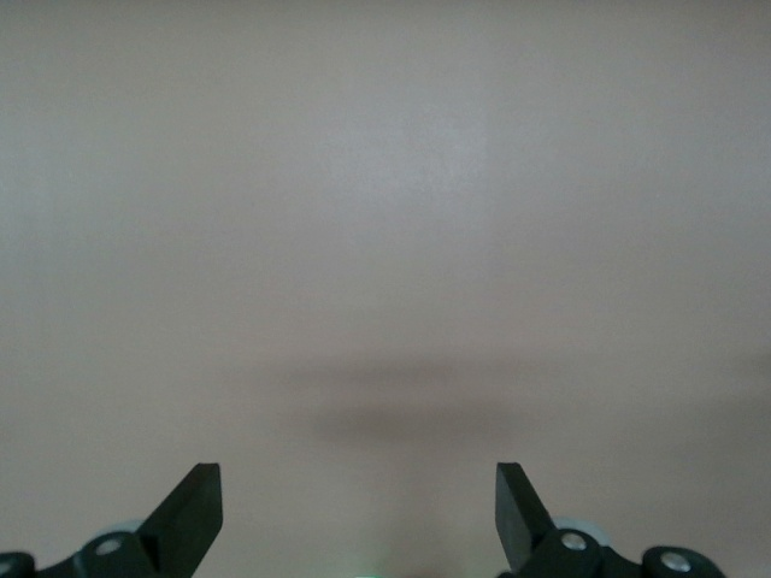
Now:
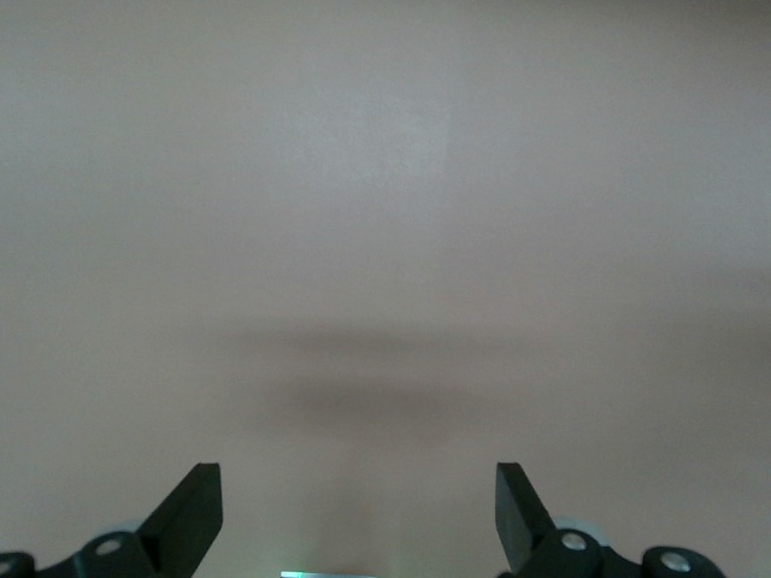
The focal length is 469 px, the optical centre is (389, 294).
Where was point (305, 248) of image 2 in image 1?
[356, 256]
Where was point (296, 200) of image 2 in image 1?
[345, 211]
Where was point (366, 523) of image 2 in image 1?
[437, 525]
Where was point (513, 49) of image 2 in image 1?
[542, 45]
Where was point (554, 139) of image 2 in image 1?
[592, 126]
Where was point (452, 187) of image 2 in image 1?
[494, 183]
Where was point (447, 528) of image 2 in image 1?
hidden
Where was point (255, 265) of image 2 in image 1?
[311, 277]
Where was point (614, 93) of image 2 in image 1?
[648, 74]
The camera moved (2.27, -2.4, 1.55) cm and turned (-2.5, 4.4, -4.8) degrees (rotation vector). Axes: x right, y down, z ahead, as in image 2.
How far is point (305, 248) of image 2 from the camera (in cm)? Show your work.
Same point in image 1: (356, 256)
Lens distortion: small
Corrected for the turn = (356, 256) rotated by (2.5, -4.4, 4.8) degrees = (324, 231)
Parallax in x = 324 - 305 = 19 px
Pixels from centre = 324 - 389 = -65 px
Depth = (focal length * move right - pixels from centre * move ahead) / parallax = (469 * 2.27 - (-65) * 1.55) / 19 = (1064.63 - (-100.75)) / 19 = 1165.38 / 19 = 61.3 cm
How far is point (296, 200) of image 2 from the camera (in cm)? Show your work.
Same point in image 1: (345, 211)
Lens distortion: small
Corrected for the turn = (345, 211) rotated by (2.5, -4.4, 4.8) degrees = (316, 184)
Parallax in x = 316 - 296 = 20 px
Pixels from centre = 316 - 389 = -73 px
Depth = (focal length * move right - pixels from centre * move ahead) / parallax = (469 * 2.27 - (-73) * 1.55) / 20 = (1064.63 - (-113.15)) / 20 = 1177.78 / 20 = 58.9 cm
